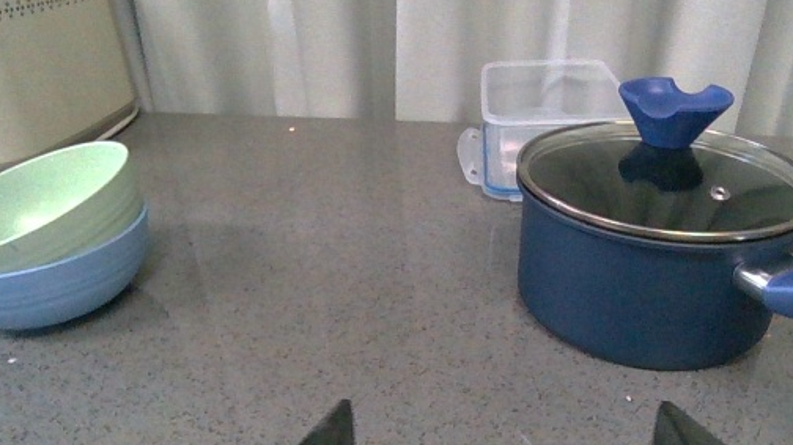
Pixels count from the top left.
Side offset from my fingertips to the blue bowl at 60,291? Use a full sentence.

The side-to-side move that centers the gripper on the blue bowl at 60,291 is 225 mm to the left.

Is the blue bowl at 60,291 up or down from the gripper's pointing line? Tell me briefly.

Go down.

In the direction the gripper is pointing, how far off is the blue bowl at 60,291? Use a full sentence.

The blue bowl at 60,291 lies ahead of the gripper tips, along the gripper axis, by 224 mm.

